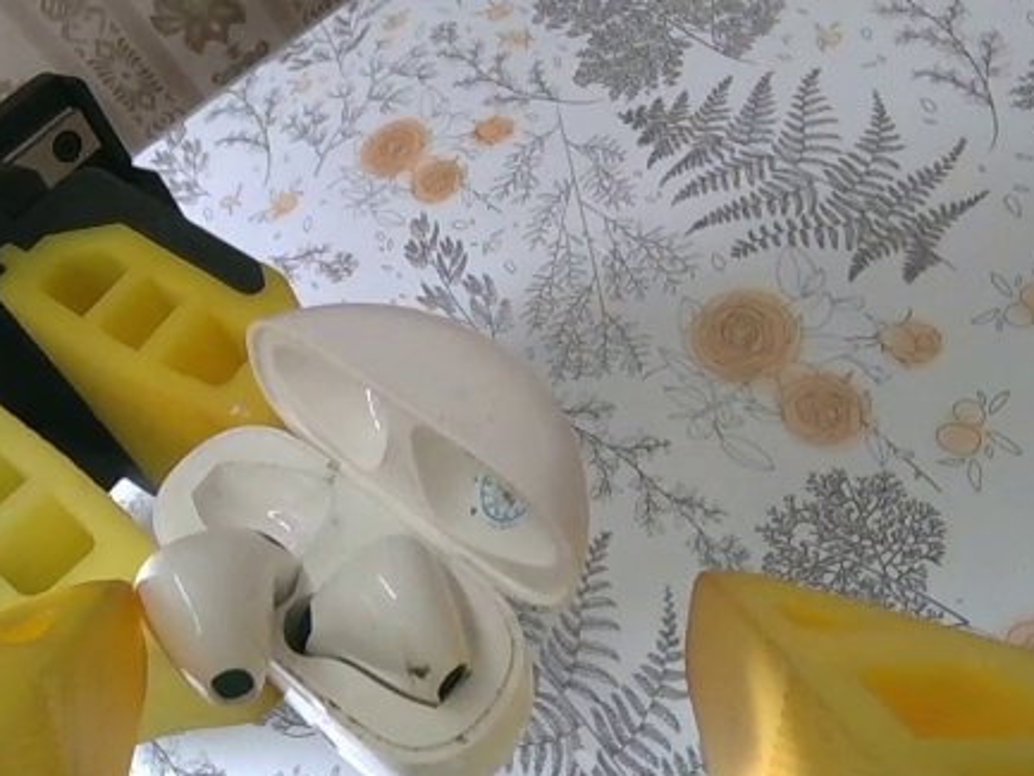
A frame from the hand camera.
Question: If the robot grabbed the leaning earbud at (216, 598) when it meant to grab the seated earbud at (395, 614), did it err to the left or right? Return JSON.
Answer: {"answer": "left"}

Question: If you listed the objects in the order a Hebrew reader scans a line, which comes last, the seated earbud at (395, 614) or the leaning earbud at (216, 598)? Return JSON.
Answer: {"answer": "the leaning earbud"}

